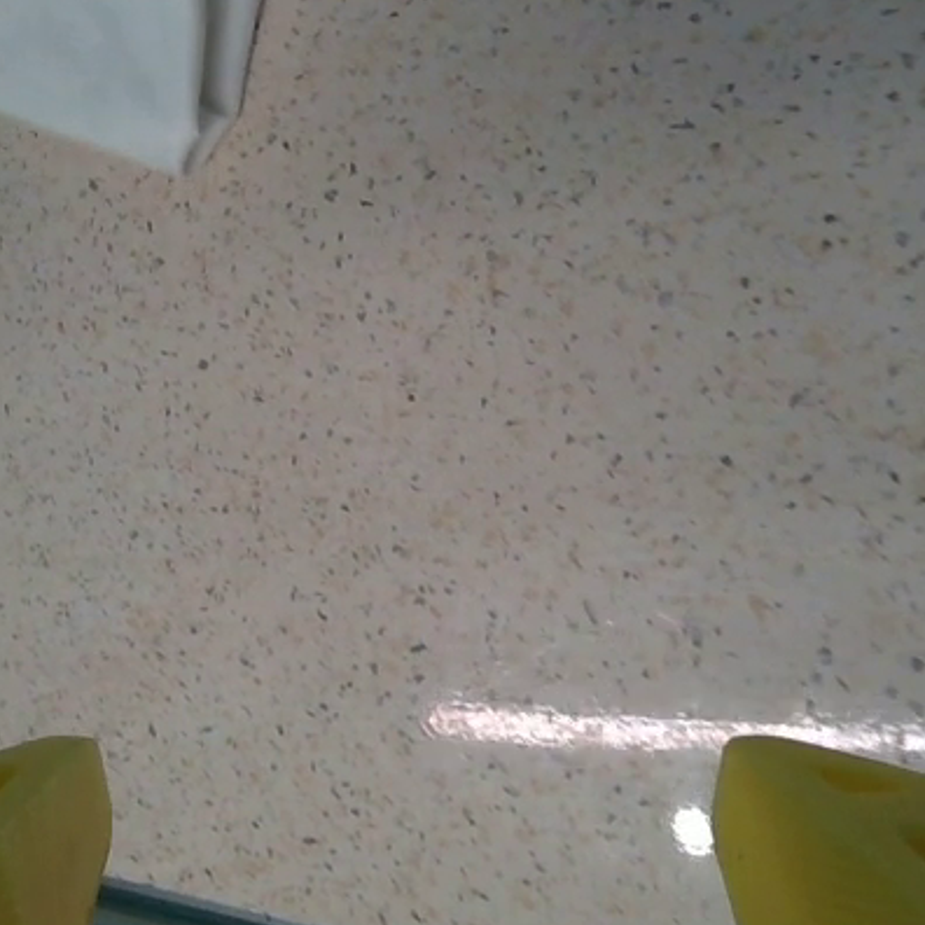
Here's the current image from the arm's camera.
What left-right and up-down translation of the end effector aligns it with the white cloth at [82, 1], leaving depth alone, in metres?
0.10 m left, 0.07 m up.
How far does the hand have to reach forward to get level with the white cloth, in metres?
0.25 m.
